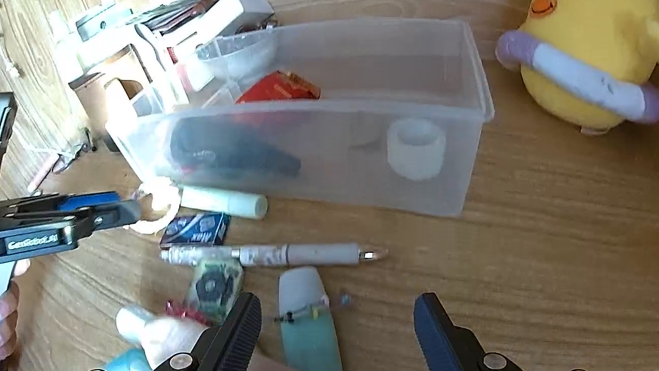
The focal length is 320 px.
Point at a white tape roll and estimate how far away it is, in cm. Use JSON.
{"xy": [416, 142], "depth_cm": 14.3}
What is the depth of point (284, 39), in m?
0.262
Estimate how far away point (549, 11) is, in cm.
15.7
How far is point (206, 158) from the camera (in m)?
0.196
